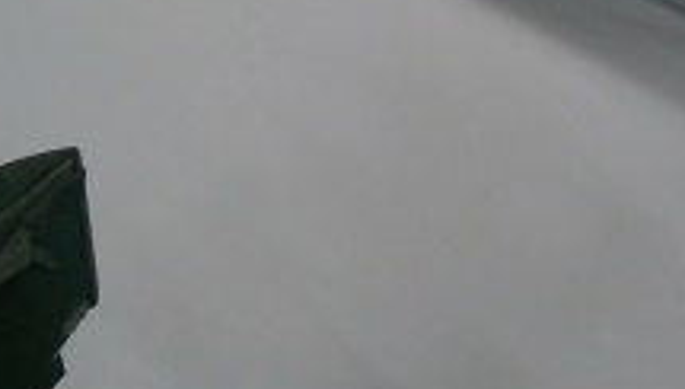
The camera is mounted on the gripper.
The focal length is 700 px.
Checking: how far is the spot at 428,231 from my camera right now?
197 mm
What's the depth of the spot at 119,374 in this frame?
177 mm
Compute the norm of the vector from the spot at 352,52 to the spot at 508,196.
74 mm
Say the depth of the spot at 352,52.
234 mm
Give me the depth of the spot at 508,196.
202 mm
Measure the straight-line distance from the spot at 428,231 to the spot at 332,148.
40 mm
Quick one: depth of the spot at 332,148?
213 mm
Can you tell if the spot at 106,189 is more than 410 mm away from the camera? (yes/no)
no
